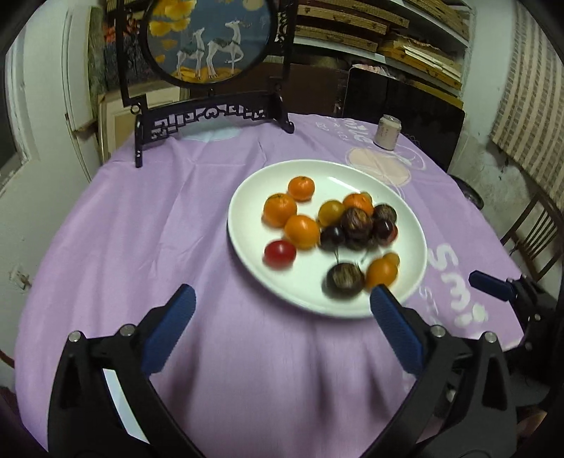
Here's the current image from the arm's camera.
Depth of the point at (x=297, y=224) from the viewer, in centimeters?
23.5 cm
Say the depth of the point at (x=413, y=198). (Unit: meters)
0.364 m
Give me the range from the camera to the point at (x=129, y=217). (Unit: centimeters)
26.2 cm
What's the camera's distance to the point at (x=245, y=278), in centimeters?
22.1 cm
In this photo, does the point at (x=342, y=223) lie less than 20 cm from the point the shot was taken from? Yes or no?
no
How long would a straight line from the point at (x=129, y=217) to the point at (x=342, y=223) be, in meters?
0.294 m
